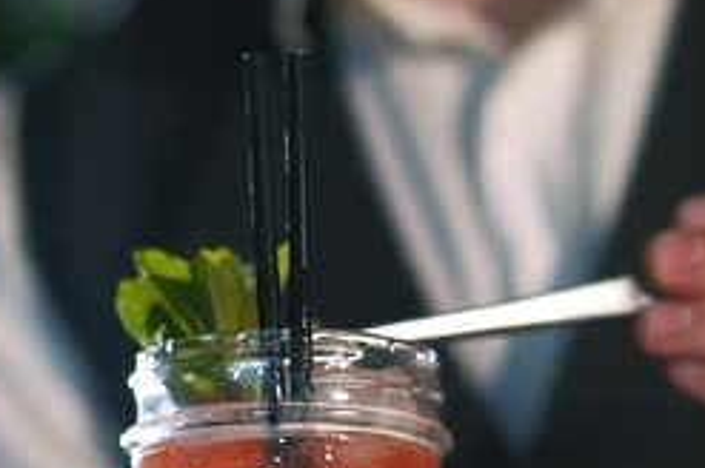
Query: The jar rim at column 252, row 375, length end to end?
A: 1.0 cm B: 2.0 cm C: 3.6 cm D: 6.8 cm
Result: D
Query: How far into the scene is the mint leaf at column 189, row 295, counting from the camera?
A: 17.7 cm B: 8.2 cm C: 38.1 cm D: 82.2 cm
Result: D
